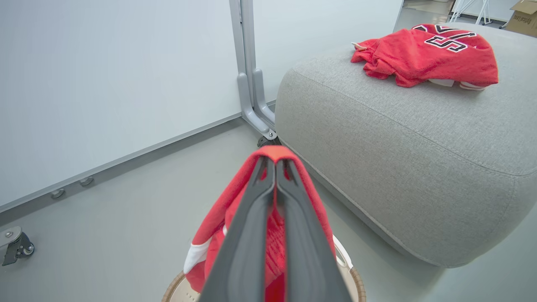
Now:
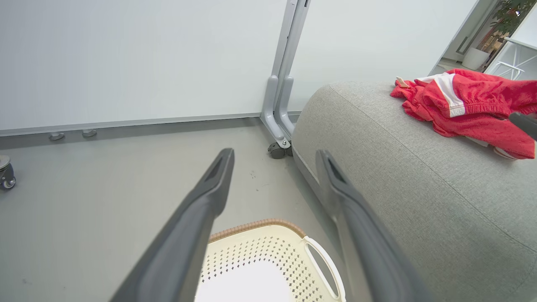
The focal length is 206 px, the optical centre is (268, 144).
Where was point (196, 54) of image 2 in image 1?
[160, 77]
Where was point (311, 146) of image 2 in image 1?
[293, 131]
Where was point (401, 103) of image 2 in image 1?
[362, 67]
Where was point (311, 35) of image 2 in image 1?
[265, 23]
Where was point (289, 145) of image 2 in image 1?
[276, 135]
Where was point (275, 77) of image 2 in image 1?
[243, 74]
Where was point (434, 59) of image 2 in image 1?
[397, 5]
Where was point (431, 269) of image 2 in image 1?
[424, 215]
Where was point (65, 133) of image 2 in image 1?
[65, 188]
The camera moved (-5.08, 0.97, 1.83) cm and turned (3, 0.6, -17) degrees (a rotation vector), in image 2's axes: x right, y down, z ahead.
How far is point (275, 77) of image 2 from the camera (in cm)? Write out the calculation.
Match in image 1: (243, 74)
Lens distortion: small
Corrected for the turn = (243, 74) rotated by (-3, -0.6, 17) degrees = (261, 81)
Shift in x = 261 - 275 = -14 px
Pixels from centre = 261 - 268 = -7 px
Depth = (focal length × move right - pixels from centre × move ahead) / shift = (206 × (-5.08) - (-7) × 1.83) / (-14) = (-1046.48 - (-12.81)) / (-14) = -1033.67 / (-14) = 73.8 cm
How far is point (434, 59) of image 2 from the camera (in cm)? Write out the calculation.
Match in image 1: (397, 5)
Lens distortion: too large to triangulate
Depth by eye ≈ 108.0 cm
